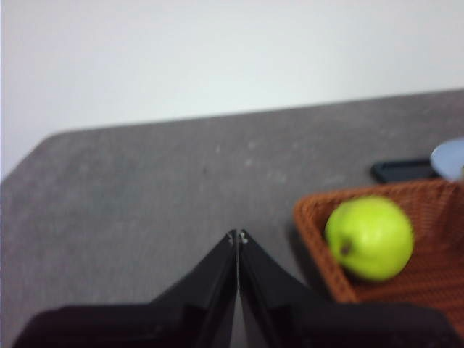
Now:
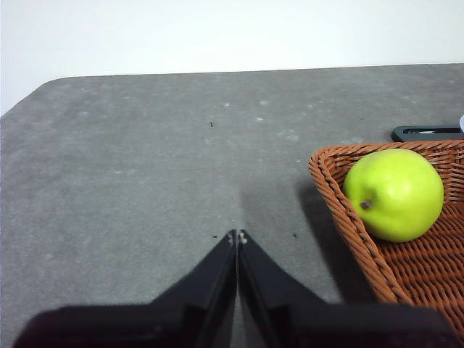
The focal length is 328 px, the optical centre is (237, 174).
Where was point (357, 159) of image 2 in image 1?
[335, 206]
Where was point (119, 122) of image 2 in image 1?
[118, 174]
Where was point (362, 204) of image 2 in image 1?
[341, 249]
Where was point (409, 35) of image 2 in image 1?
[383, 71]
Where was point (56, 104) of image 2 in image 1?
[57, 159]
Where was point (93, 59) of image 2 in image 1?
[90, 113]
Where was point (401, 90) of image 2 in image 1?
[379, 125]
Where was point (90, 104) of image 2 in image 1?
[89, 157]
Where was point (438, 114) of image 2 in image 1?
[413, 147]
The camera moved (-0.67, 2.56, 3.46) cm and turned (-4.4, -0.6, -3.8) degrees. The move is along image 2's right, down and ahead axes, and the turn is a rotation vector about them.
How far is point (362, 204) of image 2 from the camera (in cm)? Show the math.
In image 1: (341, 249)
Lens distortion: small
Corrected for the turn = (341, 249) rotated by (4.4, 0.6, 3.8) degrees = (339, 230)
Parallax in y = 230 - 204 = 26 px
Pixels from centre = 230 - 174 = 56 px
Depth = (focal length × move down - pixels from centre × move ahead) / parallax = (328 × 2.56 - 56 × 3.46) / 26 = (839.68 - 193.76) / 26 = 645.92 / 26 = 24.8 cm
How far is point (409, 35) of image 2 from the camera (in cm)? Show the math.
In image 1: (383, 71)
Lens distortion: small
Corrected for the turn = (383, 71) rotated by (4.4, 0.6, 3.8) degrees = (399, 52)
Parallax in y = 52 - 35 = 17 px
Pixels from centre = 52 - 174 = -122 px
Depth = (focal length × move down - pixels from centre × move ahead) / parallax = (328 × 2.56 - (-122) × 3.46) / 17 = (839.68 - (-422.12)) / 17 = 1261.8 / 17 = 74.2 cm
